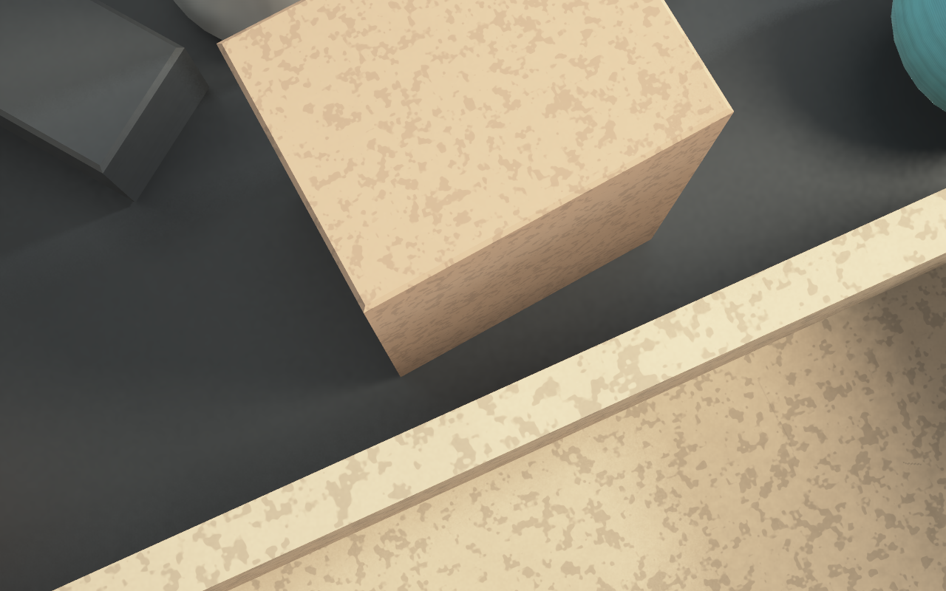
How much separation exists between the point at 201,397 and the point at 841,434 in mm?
149

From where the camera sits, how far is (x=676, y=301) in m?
0.273

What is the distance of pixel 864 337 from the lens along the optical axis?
26.8cm

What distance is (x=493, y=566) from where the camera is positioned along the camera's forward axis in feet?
0.850

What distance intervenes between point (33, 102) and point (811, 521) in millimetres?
198

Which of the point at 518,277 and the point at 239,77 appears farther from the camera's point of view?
the point at 518,277

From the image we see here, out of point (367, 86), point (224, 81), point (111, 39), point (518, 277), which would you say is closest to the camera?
point (367, 86)

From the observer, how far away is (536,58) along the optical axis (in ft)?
0.615

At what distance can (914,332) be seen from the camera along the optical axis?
269 millimetres

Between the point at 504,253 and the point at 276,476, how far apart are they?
9.9 centimetres

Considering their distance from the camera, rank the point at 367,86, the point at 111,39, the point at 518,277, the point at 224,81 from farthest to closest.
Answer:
the point at 224,81
the point at 111,39
the point at 518,277
the point at 367,86

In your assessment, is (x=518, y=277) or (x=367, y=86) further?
(x=518, y=277)

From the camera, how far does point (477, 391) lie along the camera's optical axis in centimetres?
26.9

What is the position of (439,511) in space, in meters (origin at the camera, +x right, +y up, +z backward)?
(-0.008, -0.049, -0.261)

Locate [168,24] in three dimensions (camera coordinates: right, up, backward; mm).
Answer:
(-76, 67, -286)

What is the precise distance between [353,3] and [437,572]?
131 millimetres

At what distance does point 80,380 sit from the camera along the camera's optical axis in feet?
0.886

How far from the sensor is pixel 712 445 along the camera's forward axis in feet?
0.866

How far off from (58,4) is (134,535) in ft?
0.399

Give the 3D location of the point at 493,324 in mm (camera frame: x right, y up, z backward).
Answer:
(5, -7, -269)

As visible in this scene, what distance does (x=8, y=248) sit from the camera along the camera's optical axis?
27.6 cm

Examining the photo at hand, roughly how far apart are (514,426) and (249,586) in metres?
0.097
